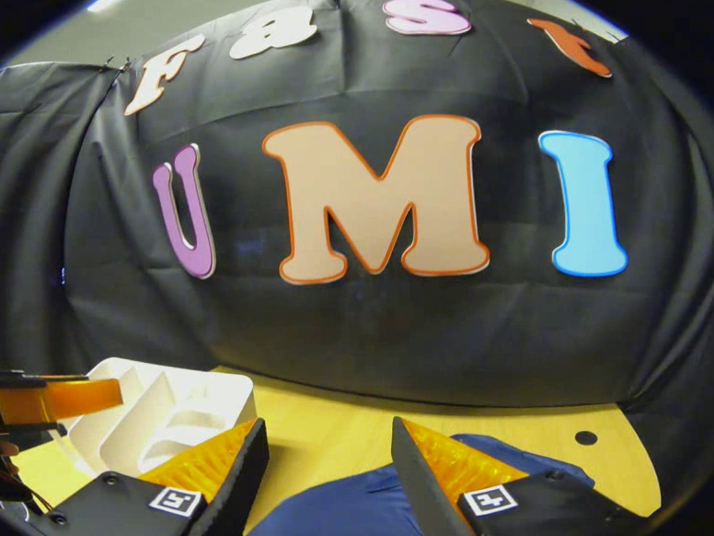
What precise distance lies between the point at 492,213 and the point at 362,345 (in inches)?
14.50

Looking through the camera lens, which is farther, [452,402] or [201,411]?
[452,402]

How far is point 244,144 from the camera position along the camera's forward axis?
0.478 metres

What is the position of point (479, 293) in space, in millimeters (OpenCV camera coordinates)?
(209, 44, 466)

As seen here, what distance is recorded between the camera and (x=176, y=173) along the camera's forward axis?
0.509 m

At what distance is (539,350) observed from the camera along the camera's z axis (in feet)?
1.526

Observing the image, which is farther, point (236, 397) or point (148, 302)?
point (148, 302)

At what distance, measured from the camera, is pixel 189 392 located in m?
0.351

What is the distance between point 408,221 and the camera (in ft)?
1.491

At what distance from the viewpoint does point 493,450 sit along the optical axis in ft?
1.095

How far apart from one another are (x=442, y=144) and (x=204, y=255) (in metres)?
0.503

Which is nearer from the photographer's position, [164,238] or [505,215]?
[505,215]

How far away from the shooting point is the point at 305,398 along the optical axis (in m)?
0.621

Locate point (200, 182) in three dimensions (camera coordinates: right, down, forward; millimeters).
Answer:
(-312, -206, 514)

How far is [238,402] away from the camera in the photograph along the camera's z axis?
1.135ft

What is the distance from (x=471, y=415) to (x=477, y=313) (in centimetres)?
27.8

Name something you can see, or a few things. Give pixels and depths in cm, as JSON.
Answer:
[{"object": "yellow counter", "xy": [336, 419], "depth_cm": 54.5}]

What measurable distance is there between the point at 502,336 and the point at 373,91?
20.90 inches
